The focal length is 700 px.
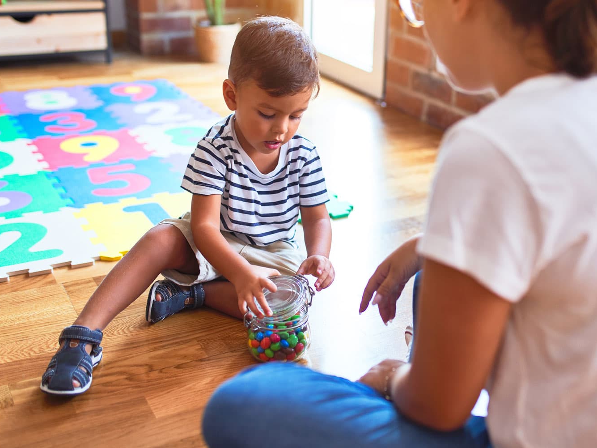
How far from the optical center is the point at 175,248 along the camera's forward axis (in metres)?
1.35

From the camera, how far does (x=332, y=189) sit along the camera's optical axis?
206 cm

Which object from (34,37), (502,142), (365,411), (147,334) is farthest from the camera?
(34,37)

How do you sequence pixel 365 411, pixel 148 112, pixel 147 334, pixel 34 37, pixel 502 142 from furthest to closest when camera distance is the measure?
pixel 34 37, pixel 148 112, pixel 147 334, pixel 365 411, pixel 502 142

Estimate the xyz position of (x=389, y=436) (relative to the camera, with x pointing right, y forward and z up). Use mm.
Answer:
(87, 677, -204)

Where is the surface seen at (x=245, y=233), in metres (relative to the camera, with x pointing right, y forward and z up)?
(-0.10, 1.38, -0.02)

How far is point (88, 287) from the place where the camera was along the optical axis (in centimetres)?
150

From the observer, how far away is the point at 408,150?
2.42m

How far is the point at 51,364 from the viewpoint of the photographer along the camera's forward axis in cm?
118

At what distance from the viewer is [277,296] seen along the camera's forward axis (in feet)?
4.02

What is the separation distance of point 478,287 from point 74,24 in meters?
3.26

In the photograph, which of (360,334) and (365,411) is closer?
(365,411)

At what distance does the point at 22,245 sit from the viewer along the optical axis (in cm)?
166

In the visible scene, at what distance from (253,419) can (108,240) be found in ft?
3.57

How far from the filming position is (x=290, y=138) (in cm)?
134

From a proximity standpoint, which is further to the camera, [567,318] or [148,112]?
[148,112]

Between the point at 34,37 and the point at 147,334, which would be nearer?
the point at 147,334

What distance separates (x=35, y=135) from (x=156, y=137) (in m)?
0.41

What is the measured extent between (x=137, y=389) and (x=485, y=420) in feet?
2.13

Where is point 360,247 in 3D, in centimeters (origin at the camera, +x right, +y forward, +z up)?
(15, 170, -6)

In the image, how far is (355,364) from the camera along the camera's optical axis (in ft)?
4.14

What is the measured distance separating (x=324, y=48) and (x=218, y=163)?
2.27m

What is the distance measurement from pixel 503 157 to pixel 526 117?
0.14 ft
